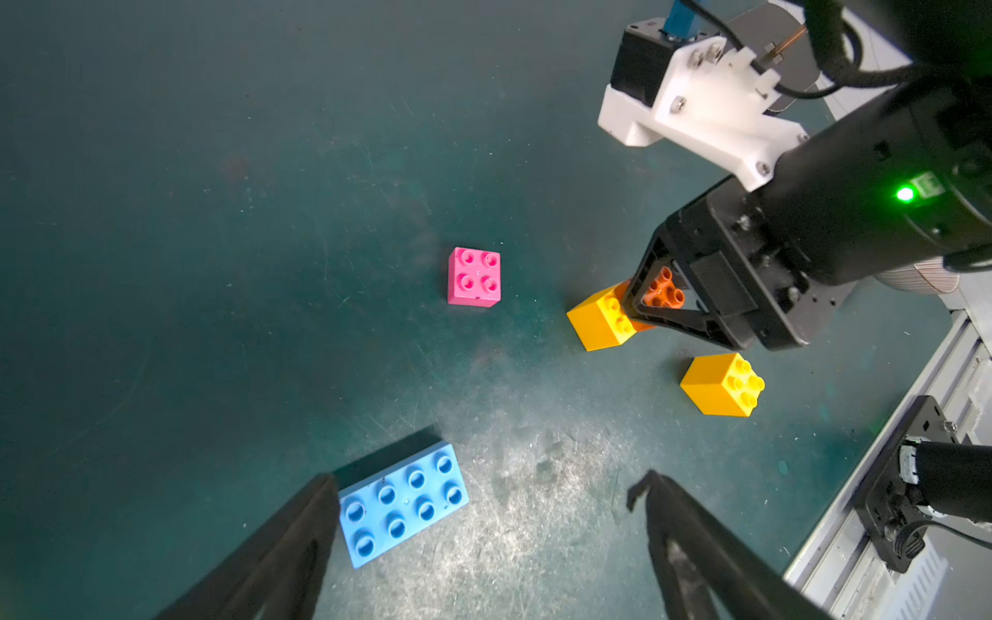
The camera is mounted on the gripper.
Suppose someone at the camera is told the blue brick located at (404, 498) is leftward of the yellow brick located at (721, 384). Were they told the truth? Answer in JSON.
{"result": "yes"}

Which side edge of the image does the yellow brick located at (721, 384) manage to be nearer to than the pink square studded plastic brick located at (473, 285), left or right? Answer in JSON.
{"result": "right"}

